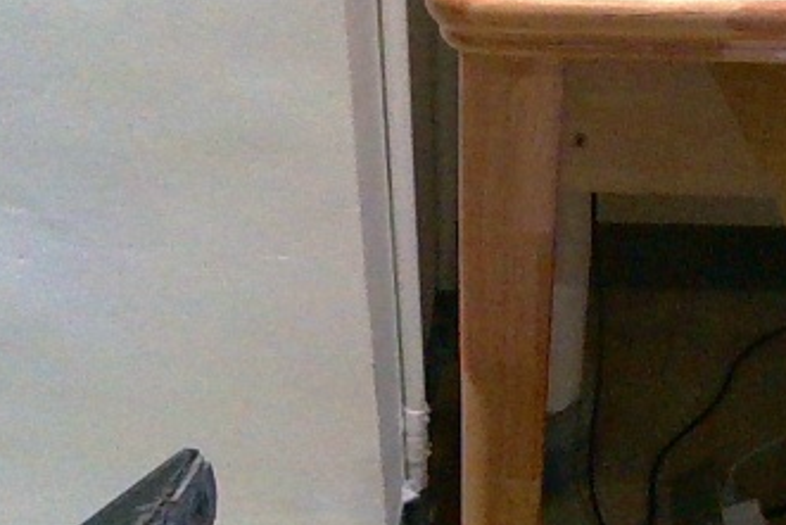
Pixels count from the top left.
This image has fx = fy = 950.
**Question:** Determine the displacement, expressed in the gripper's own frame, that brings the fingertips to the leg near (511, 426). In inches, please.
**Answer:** 0.2 inches left, 7.8 inches down, 10.5 inches forward.

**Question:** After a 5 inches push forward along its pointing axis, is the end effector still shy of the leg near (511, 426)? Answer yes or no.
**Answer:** Yes.

